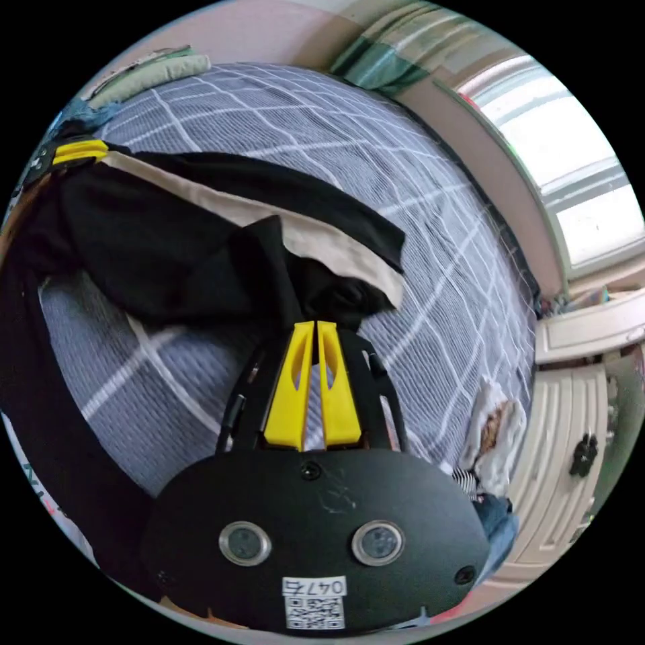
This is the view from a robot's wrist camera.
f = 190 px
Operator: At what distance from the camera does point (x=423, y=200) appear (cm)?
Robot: 34.9
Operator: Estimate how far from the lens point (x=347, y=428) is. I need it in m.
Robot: 0.062
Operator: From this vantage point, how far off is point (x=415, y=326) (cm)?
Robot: 25.2
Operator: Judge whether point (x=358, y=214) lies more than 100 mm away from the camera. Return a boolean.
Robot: true
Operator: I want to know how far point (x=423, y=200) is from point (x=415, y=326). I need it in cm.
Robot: 32.8
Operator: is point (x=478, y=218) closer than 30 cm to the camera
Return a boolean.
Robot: false
